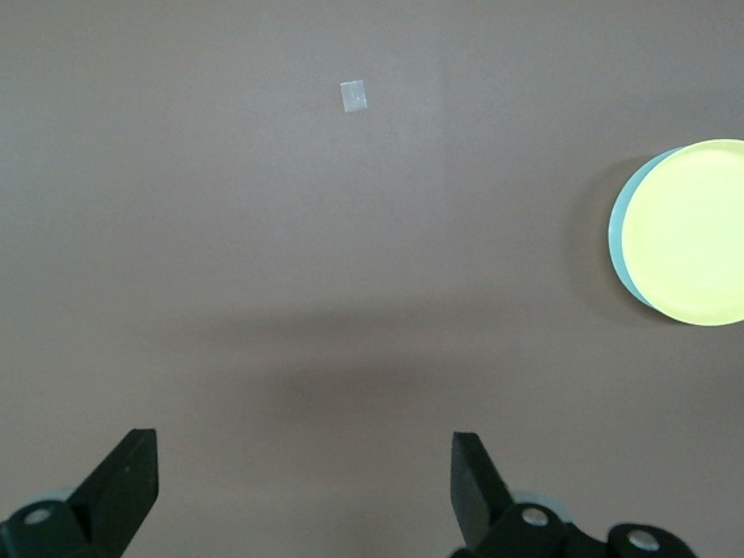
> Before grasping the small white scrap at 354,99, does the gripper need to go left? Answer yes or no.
no
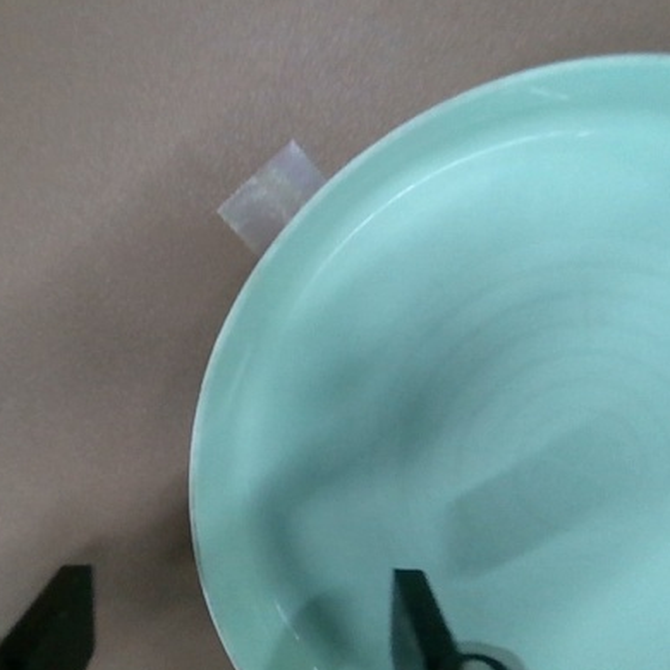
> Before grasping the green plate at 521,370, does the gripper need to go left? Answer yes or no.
no
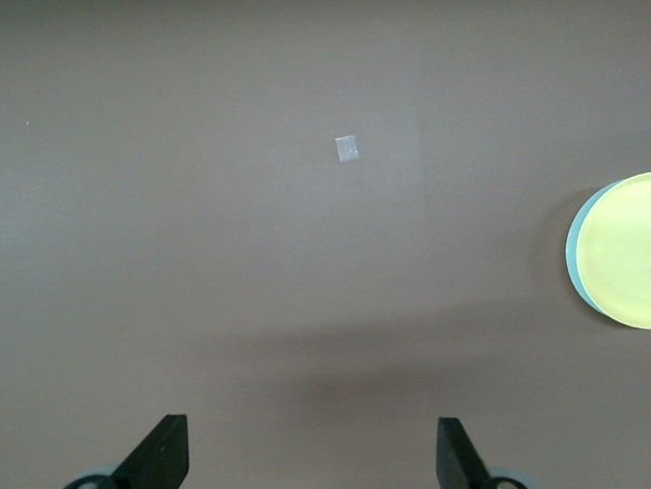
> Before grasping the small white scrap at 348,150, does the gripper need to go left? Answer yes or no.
no
